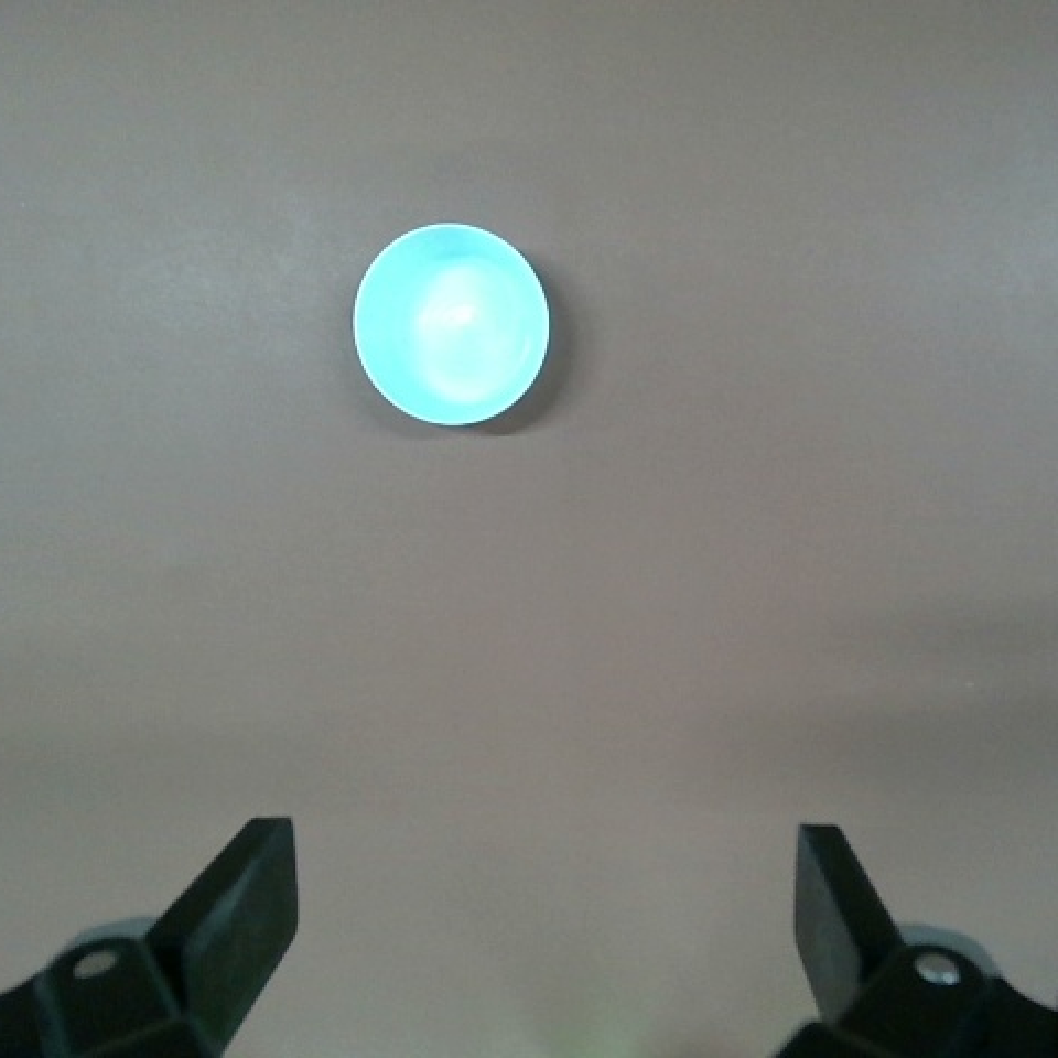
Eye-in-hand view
How wide must the gripper open to fit around the blue bowl at pixel column 450, row 303? Answer in a sentence. The real width of the blue bowl at pixel column 450, row 303 is roughly 0.119 m.
